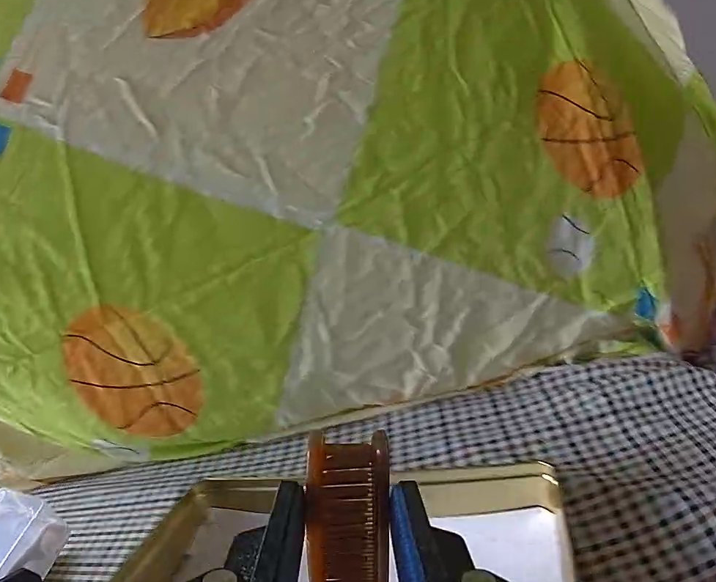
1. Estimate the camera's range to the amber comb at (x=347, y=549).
0.108 m
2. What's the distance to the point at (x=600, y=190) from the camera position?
0.439 m
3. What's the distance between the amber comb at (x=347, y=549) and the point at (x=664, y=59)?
0.659 m
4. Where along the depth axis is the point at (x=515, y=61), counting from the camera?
0.418 m
